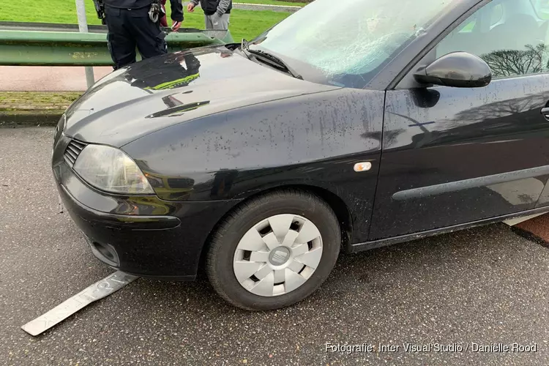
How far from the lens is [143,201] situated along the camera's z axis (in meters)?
1.68

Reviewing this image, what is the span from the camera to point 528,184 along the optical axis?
2363mm

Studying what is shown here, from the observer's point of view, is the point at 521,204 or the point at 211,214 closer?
the point at 211,214

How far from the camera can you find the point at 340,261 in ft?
8.21

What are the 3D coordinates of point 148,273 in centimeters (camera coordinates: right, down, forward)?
(-57, 41, 186)

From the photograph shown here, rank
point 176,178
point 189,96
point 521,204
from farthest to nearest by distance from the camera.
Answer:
point 521,204, point 189,96, point 176,178

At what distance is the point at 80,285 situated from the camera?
2.19 m

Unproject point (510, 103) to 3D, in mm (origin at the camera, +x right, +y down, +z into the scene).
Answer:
(1200, -404, 2104)

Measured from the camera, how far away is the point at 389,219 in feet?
6.92

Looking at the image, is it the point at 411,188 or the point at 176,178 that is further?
the point at 411,188

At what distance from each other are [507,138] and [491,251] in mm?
875

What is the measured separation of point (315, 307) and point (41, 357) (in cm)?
128

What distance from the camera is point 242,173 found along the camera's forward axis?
5.57 ft

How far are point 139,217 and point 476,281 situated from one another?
6.24 ft

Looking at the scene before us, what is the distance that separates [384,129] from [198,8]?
20.7 metres

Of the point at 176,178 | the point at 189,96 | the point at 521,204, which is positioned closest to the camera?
the point at 176,178

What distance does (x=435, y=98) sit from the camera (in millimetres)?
1968

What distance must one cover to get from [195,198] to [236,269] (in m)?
0.43

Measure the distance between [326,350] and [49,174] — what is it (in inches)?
103

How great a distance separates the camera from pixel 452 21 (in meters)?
2.01

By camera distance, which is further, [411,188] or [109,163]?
[411,188]

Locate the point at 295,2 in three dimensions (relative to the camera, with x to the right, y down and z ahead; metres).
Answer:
(1.53, -13.20, 30.28)

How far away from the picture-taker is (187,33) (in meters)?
4.77
